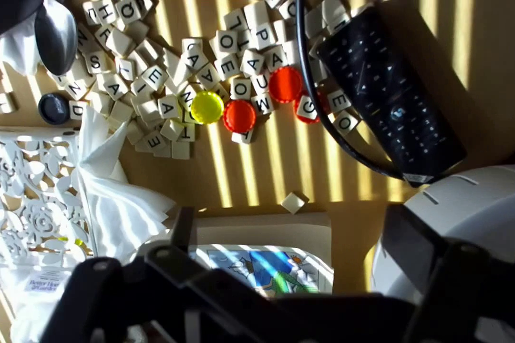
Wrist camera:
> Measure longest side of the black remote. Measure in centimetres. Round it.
about 16 centimetres
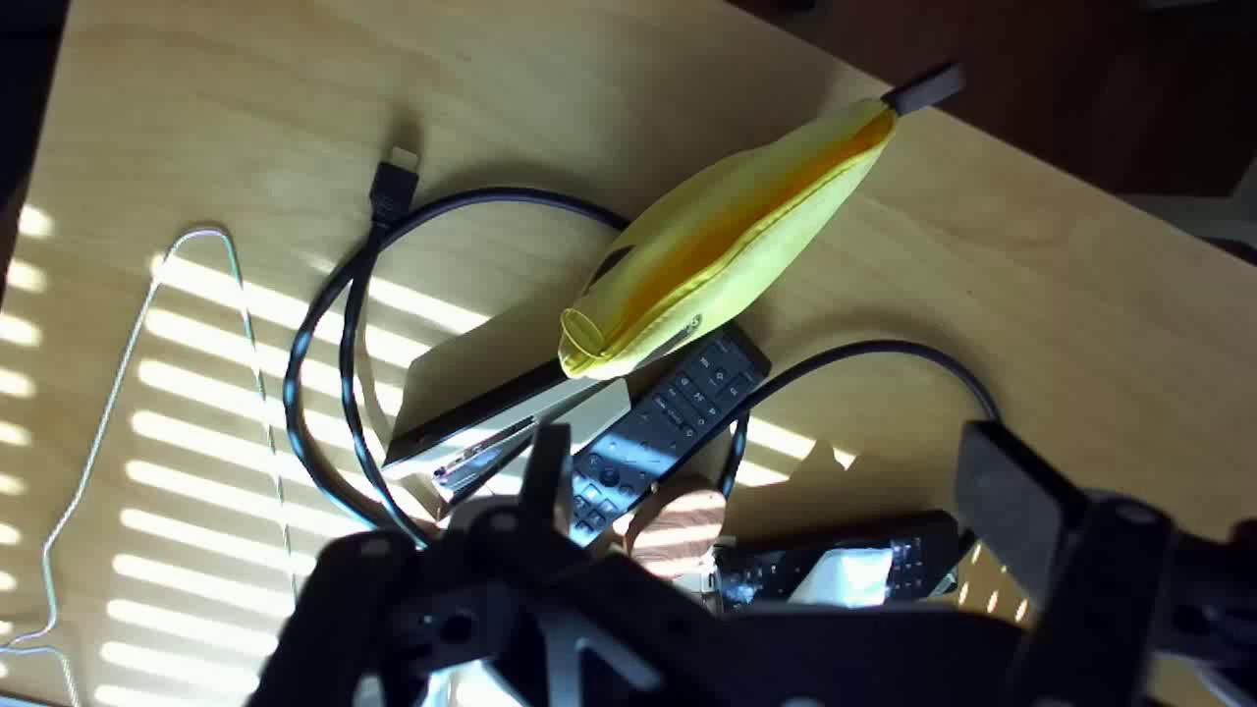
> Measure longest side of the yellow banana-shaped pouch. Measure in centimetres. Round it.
about 21 centimetres
